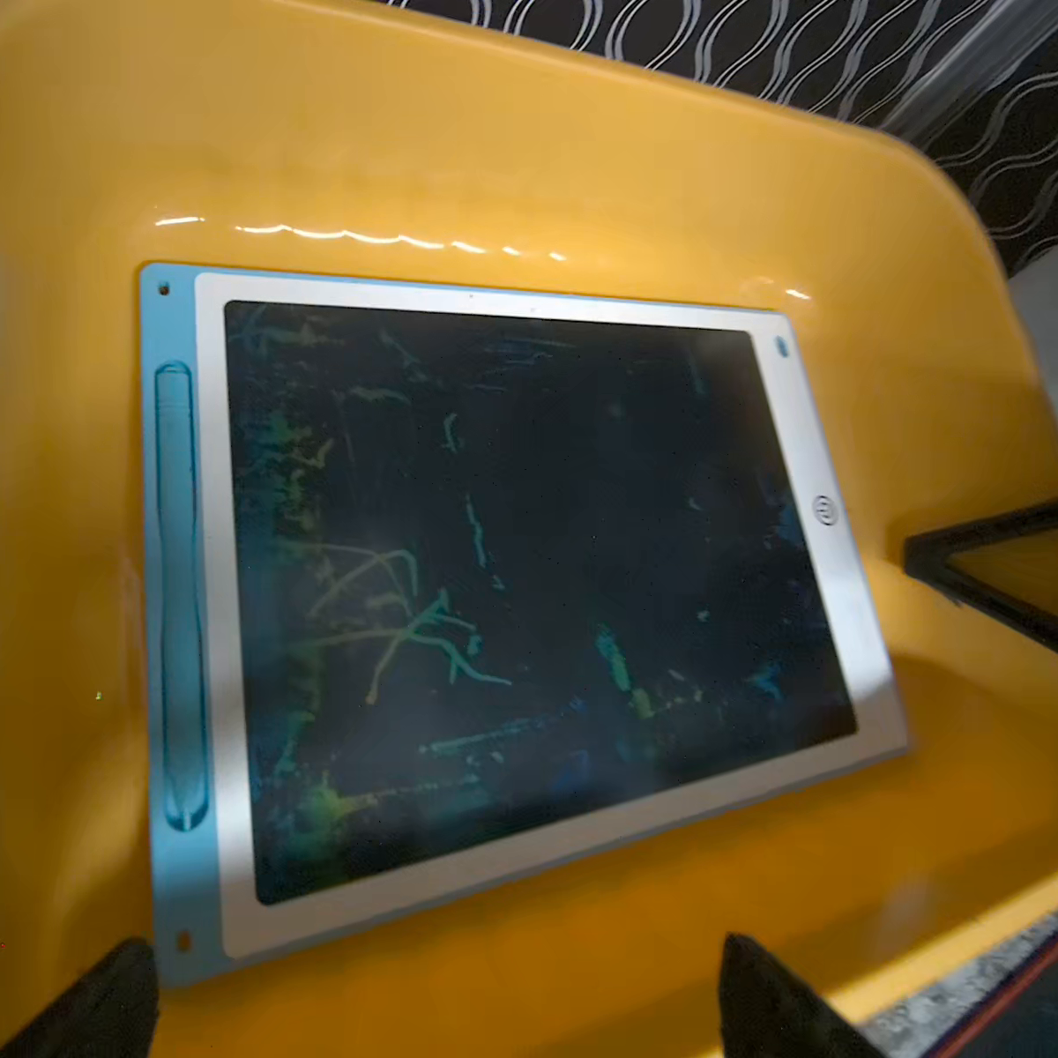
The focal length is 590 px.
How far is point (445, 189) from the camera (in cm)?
21.8
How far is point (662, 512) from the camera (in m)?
0.237
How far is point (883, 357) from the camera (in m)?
0.283
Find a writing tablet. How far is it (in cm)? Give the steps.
Pixel: (525, 585)
Edges: (519, 292), (530, 874)
Size in the image = √((530 − 519)² + (874 − 292)²) = 582 px
Physical size ≈ 20.1 cm
Distance from the camera = focal length × physical size ÷ size in the image = 590 × 20.1 ÷ 582 = 20.4 cm
